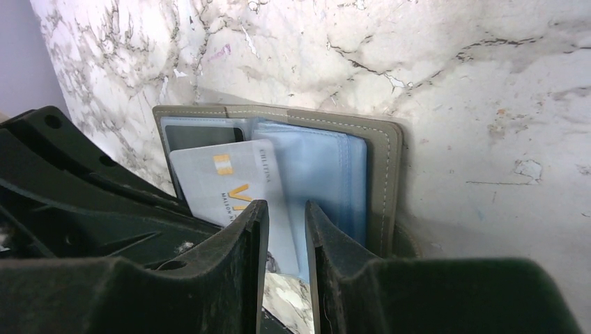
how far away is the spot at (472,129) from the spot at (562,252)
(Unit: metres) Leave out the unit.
0.044

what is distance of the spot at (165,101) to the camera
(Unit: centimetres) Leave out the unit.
24.7

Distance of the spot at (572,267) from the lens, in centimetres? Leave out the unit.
8.7

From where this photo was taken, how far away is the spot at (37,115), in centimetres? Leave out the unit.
15.4

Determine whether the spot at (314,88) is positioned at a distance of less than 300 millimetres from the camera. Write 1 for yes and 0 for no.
1

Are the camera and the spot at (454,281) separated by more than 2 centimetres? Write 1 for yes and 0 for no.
1

